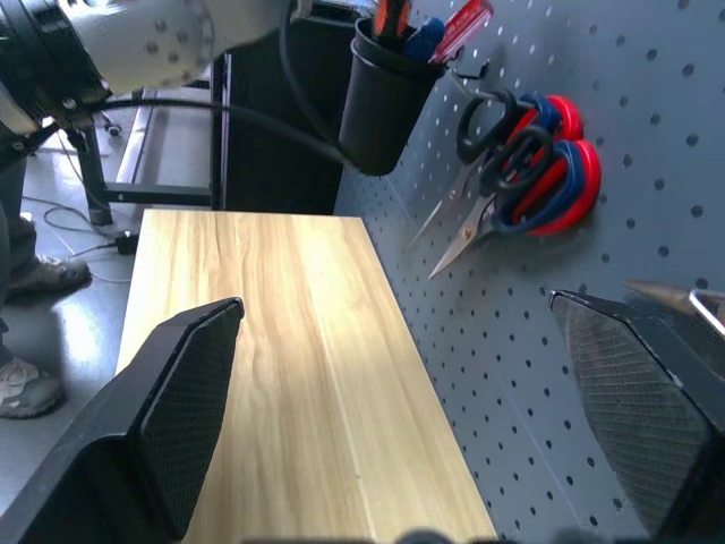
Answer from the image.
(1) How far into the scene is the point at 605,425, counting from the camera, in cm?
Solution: About 8.4 cm
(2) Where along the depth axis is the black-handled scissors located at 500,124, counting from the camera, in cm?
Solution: About 28.4 cm
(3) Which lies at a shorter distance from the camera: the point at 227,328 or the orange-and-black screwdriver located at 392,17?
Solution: The point at 227,328
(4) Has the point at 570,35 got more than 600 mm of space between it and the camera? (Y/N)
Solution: N
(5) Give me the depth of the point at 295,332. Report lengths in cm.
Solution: About 44.4 cm
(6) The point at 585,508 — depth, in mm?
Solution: About 267 mm
